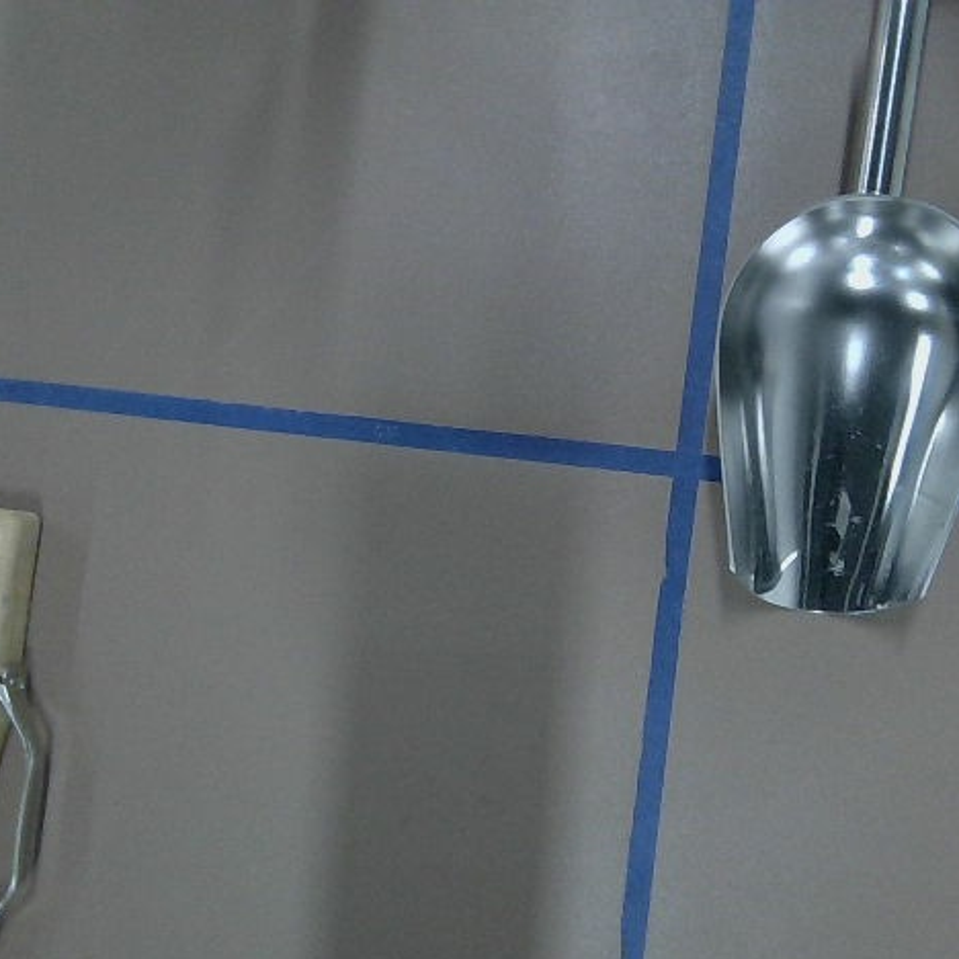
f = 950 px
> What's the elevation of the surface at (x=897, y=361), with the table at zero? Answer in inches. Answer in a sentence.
It's 1.5 inches up.
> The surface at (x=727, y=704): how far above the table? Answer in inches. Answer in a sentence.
It's 0.0 inches up.
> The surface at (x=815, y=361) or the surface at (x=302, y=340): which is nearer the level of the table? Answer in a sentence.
It's the surface at (x=302, y=340).
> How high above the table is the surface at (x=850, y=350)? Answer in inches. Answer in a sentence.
Its height is 1.5 inches.
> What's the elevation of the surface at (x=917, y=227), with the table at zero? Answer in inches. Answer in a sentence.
Its height is 1.9 inches.
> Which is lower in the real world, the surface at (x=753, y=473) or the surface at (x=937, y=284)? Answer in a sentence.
It's the surface at (x=753, y=473).
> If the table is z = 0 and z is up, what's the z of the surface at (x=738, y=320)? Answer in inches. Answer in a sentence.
Its height is 1.3 inches.
